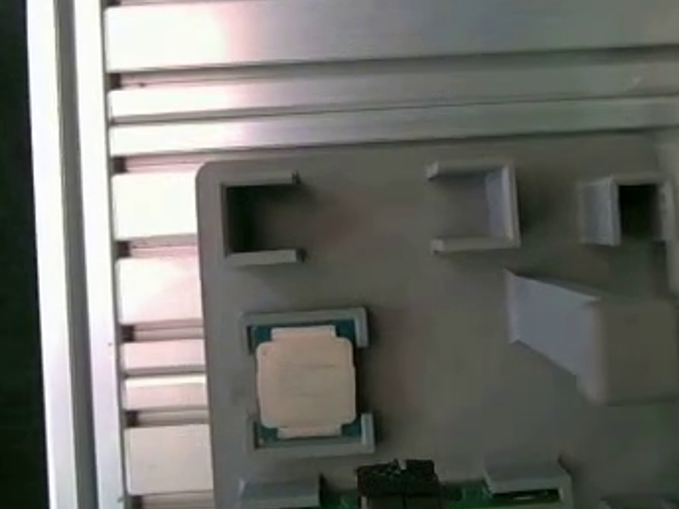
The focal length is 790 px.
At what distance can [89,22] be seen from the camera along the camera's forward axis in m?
0.37

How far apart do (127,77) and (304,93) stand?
8.5 centimetres

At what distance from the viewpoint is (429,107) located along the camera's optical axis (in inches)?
14.55

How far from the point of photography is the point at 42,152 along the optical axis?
0.37 meters

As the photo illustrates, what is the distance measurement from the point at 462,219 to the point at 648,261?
0.09 metres

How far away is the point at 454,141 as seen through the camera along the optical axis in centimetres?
37.0

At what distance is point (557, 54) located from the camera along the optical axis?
0.37 meters

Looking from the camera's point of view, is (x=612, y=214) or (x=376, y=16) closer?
(x=612, y=214)

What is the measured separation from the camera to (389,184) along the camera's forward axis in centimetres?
36.5

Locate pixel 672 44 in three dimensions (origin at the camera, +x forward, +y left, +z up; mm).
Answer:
(368, -161, 102)

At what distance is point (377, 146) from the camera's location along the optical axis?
1.218ft

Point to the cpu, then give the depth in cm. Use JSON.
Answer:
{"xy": [308, 381], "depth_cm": 35.3}

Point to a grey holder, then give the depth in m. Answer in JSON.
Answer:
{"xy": [439, 350], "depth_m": 0.368}

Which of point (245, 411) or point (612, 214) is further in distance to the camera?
point (245, 411)

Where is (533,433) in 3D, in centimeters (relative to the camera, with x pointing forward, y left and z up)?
(37.0, -9.1, -8.3)

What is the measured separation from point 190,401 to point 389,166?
14.5cm

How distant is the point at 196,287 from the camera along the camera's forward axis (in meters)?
0.37

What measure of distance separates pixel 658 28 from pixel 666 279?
12.1 centimetres

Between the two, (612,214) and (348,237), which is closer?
(612,214)
